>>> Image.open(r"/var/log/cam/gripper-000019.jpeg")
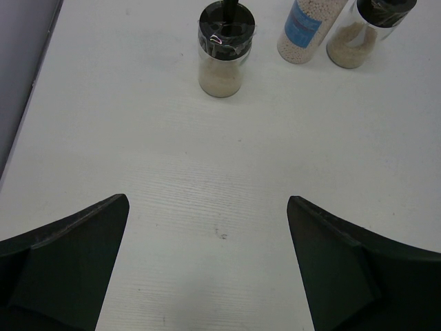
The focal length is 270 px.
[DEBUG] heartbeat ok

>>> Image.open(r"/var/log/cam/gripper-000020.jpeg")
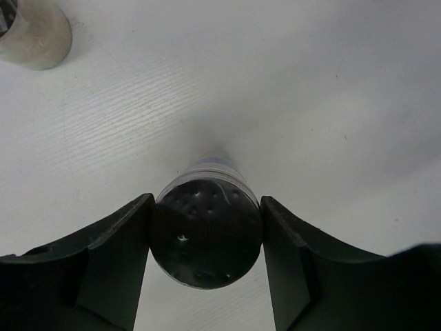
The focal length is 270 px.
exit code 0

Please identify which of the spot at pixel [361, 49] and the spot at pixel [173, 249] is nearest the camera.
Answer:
Closer: the spot at pixel [173, 249]
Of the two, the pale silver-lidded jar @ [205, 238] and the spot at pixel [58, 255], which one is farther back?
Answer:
I think the pale silver-lidded jar @ [205, 238].
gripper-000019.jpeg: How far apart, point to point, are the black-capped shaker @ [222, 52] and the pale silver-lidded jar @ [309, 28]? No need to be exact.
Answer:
Best guess: 13 cm.
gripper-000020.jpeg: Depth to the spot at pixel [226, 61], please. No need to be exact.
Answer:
I'd say 27 cm.
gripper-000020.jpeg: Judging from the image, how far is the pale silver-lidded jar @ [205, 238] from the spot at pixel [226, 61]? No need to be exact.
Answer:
20 cm or so.
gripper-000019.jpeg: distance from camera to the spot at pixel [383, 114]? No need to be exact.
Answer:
The spot at pixel [383, 114] sits about 39 cm away.
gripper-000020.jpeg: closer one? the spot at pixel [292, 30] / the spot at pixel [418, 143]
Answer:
That would be the spot at pixel [292, 30].
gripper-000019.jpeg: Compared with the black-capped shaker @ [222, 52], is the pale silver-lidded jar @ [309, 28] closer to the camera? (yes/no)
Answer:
no
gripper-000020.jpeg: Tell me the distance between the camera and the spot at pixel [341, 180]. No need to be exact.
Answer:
Somewhere near 31 cm.
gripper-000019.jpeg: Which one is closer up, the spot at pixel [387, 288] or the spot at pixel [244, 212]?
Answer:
The spot at pixel [387, 288] is in front.
